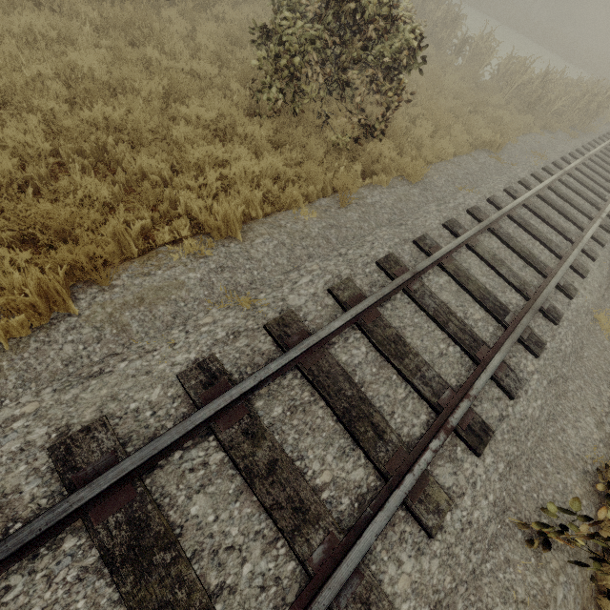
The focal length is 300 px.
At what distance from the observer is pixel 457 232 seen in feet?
18.3

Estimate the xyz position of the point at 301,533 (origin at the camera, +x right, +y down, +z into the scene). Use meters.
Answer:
(-0.03, 1.80, 2.40)

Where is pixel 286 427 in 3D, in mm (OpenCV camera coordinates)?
(-175, 1152, 2869)

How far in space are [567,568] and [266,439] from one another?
3.36m

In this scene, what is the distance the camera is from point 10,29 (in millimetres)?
5527

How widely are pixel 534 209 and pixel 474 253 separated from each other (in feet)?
10.5

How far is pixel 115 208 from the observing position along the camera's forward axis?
13.9ft

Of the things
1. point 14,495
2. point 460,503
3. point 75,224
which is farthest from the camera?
point 75,224

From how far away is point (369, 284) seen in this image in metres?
4.24

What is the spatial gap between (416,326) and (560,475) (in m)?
2.38

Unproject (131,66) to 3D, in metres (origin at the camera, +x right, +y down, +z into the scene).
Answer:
(-3.45, -4.73, 6.04)

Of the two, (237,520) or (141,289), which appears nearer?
(237,520)

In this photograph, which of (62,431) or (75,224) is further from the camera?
(75,224)

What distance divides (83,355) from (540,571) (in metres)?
4.85

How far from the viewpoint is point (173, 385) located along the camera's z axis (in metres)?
2.77

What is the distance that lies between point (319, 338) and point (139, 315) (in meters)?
1.90

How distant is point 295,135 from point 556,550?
24.5ft

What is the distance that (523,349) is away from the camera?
4.46 metres

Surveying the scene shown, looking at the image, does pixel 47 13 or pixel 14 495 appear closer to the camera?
pixel 14 495

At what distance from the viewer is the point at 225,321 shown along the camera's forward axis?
10.8 feet

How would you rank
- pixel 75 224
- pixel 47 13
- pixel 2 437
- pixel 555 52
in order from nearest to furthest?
pixel 2 437, pixel 75 224, pixel 47 13, pixel 555 52

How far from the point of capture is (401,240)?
5.03m

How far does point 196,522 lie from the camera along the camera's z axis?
2.29 meters
